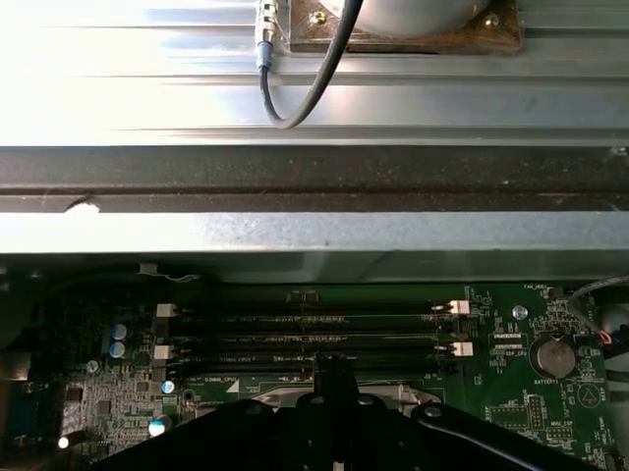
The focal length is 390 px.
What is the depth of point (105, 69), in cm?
26.6
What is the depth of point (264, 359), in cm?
20.6
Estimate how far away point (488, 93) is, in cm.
27.1
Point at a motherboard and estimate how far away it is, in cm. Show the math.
Pixel: (501, 352)
Edge pixels: (63, 369), (605, 376)
Apparent size = √((605 - 63)² + (376 - 369)²) = 542 px
Physical size ≈ 29.1 cm
Depth = focal length · physical size / apparent size = 390 · 29.1 / 542 = 20.9 cm
